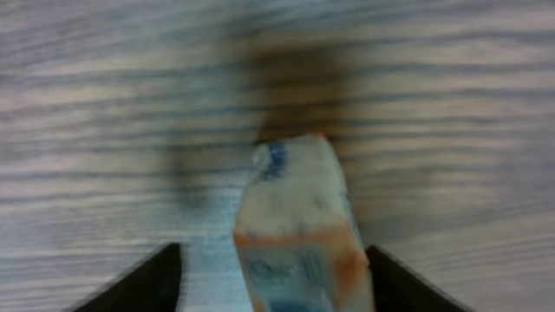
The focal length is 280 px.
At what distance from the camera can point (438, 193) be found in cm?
10.7

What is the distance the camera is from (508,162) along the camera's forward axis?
102 mm

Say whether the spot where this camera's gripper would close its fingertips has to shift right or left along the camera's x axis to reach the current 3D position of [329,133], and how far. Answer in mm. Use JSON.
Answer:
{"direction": "right", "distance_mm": 19}

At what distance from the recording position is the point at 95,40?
8.8 centimetres

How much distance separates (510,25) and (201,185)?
0.11 metres

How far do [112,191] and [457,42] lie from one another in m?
0.13

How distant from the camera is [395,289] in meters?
0.07

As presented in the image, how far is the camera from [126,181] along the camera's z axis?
0.10m

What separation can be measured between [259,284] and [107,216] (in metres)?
0.07

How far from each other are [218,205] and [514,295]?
0.450 feet

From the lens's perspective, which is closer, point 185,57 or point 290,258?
point 290,258

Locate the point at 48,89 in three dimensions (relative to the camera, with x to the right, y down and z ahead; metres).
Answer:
(-0.076, -0.022, 0.093)

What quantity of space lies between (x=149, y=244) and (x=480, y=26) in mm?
142

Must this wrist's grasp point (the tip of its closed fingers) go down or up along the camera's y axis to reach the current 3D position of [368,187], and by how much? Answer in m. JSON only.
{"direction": "up", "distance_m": 0.022}

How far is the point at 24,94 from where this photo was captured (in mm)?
94

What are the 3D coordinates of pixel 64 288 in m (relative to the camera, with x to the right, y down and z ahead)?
(-0.094, 0.060, 0.124)

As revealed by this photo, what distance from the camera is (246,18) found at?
0.09 m

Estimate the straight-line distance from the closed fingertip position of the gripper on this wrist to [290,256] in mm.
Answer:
29

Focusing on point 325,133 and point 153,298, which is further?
point 325,133

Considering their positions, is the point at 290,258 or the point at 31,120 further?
the point at 31,120

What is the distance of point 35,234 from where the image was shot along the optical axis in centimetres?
11.4

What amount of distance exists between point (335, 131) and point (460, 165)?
0.05 meters

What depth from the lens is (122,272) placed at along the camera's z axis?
0.12 metres

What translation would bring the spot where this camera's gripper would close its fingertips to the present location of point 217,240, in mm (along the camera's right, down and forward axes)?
(-23, 0, 20)

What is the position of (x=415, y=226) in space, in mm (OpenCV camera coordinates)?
(56, 29, 112)
